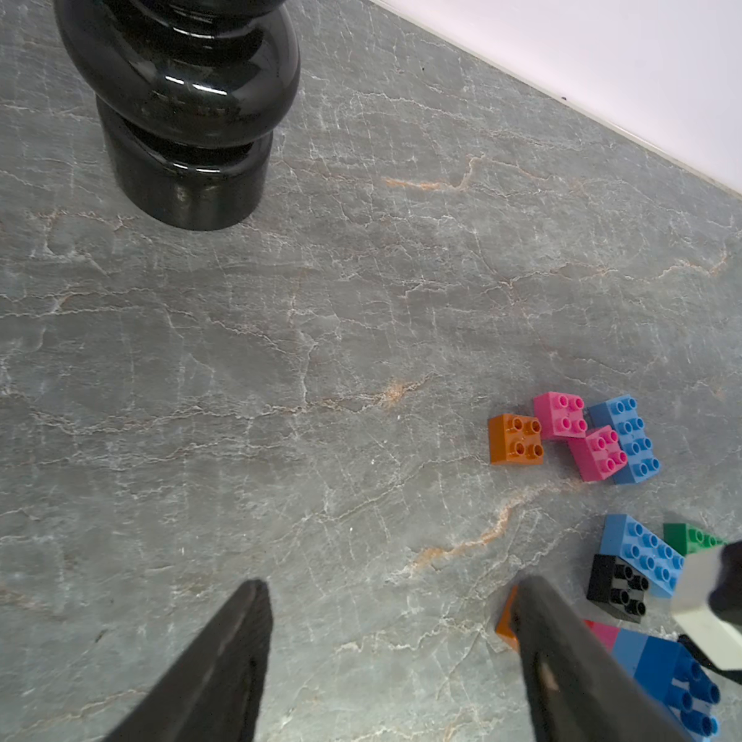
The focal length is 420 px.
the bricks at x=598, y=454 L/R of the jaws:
Right.
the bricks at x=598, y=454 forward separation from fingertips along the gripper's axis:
19.7 cm.
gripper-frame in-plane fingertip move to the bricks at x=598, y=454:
Right by 16.5 cm, down by 11.5 cm.
